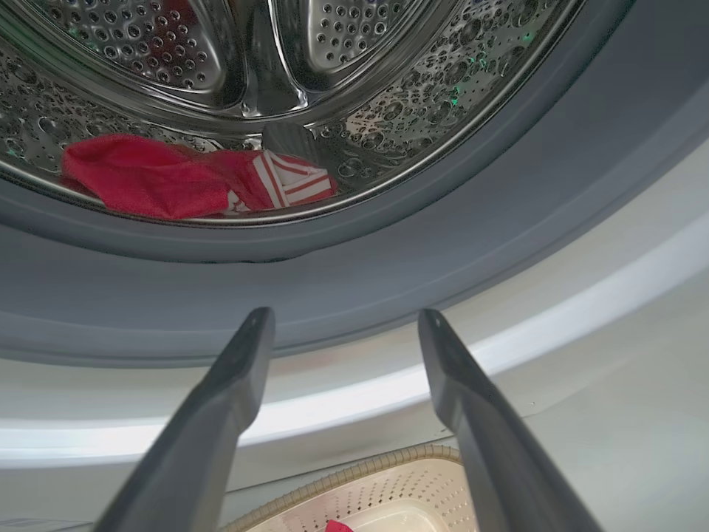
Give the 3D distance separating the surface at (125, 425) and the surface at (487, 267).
About 7.5 inches.
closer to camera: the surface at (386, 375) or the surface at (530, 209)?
The surface at (530, 209).
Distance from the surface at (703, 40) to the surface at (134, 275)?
About 8.0 inches.
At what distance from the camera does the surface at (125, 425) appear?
About 6.9 inches.
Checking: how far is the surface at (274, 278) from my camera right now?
About 6.1 inches.
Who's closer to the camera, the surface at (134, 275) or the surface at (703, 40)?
The surface at (703, 40).
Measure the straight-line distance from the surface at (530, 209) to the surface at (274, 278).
About 4.1 inches.
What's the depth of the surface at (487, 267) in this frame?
About 5.6 inches.
